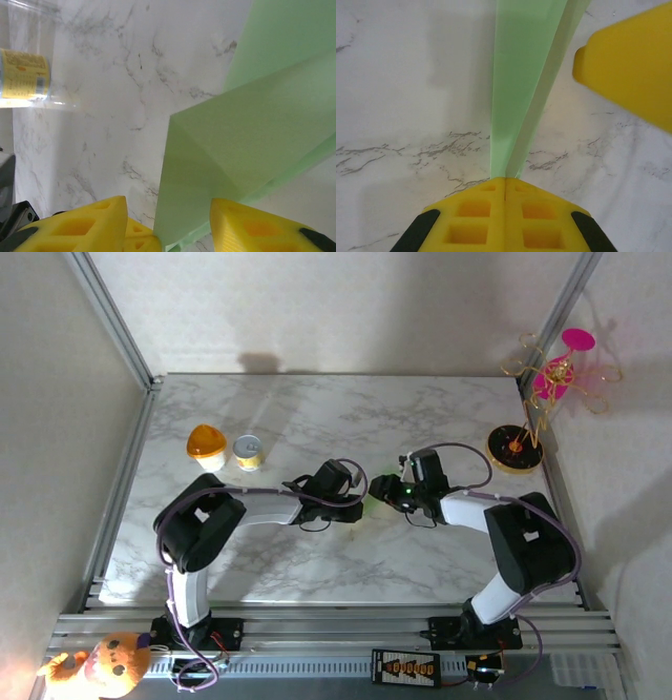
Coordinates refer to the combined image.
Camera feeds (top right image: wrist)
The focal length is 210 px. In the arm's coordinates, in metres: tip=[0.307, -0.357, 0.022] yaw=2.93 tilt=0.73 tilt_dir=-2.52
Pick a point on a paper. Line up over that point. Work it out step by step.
Paper: at (521, 79)
Where the gripper would land: (494, 183)
Error right in the picture ≈ 0.015 m
Error up in the picture ≈ 0.054 m
Picture right, in the arm's axes = (cos(yaw), sin(yaw)) = (cos(2.93), sin(2.93)) = (-0.978, 0.210)
Picture up, in the arm's axes = (-sin(yaw), cos(yaw)) = (-0.210, -0.978)
Move = error right * picture right + error up * picture up = 0.015 * (-0.978, 0.210) + 0.054 * (-0.210, -0.978) = (-0.026, -0.050) m
Goal = tip + move = (0.307, -0.357) + (-0.026, -0.050) = (0.281, -0.407) m
Distance to move = sqrt((-0.026)^2 + (-0.050)^2) = 0.056 m
Lined up before moving (within 0.02 m)? 0.056 >= 0.02, so no
